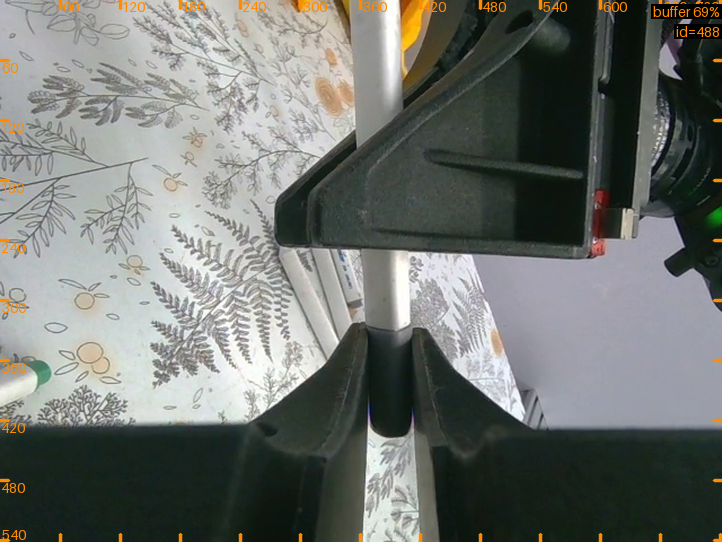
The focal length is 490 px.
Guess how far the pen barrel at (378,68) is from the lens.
4.3 inches
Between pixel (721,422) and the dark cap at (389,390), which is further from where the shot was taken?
pixel (721,422)
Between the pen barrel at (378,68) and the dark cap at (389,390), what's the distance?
3.0 inches
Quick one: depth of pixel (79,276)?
9.3 inches
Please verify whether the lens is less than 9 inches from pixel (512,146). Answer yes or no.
yes
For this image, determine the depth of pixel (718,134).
7.6 inches
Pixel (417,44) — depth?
23.3 inches
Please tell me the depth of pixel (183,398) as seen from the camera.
10.3 inches
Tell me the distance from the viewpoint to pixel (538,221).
5.5 inches
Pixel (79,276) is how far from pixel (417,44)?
19.5 inches
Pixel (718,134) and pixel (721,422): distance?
25.4 inches
